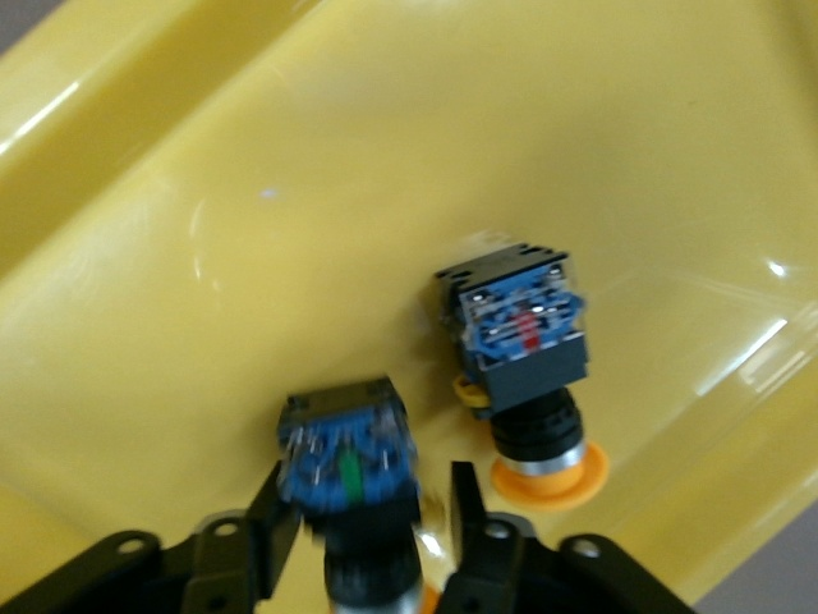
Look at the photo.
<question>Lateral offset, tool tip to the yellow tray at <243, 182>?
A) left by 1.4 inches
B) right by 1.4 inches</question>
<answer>A)</answer>
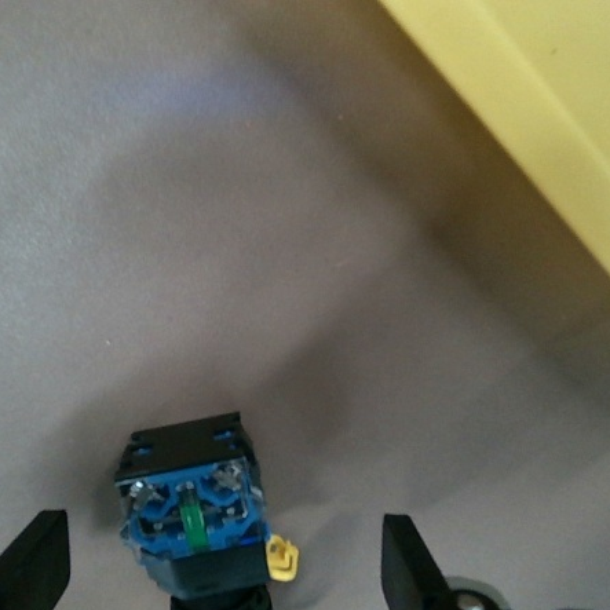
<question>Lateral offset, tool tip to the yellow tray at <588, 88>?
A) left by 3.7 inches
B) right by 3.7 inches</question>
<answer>B)</answer>
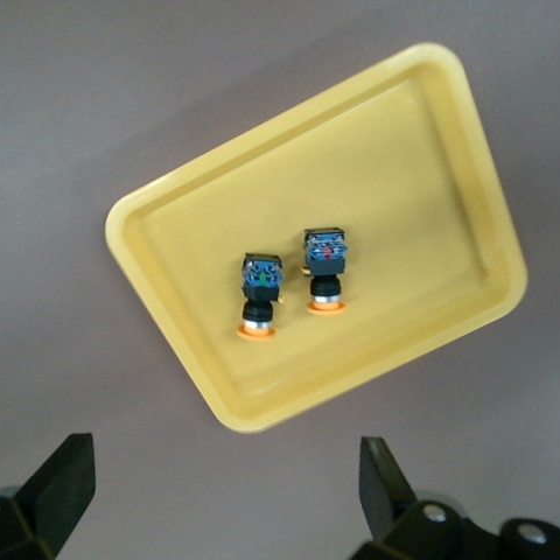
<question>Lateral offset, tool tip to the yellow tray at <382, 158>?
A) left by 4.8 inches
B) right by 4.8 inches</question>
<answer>B)</answer>
